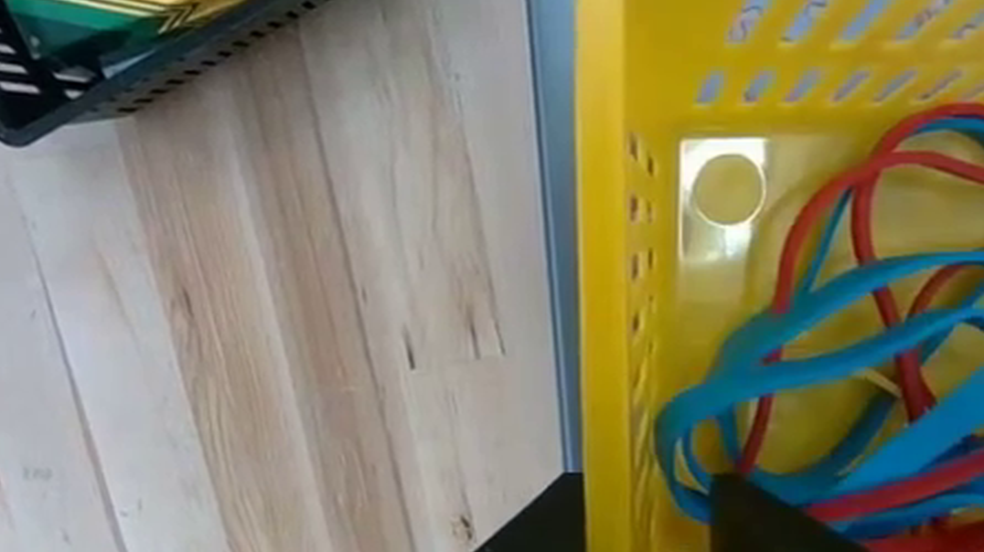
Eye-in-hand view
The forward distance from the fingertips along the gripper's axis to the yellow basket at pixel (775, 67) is 4.7 cm.
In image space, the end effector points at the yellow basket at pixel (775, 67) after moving up.
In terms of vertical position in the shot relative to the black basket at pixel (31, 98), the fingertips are further down.
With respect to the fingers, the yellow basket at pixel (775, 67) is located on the right.
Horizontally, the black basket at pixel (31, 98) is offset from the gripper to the left.
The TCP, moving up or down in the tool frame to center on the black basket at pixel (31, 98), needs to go 6.0 cm up.
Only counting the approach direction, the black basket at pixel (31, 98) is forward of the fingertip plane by 14.8 cm.
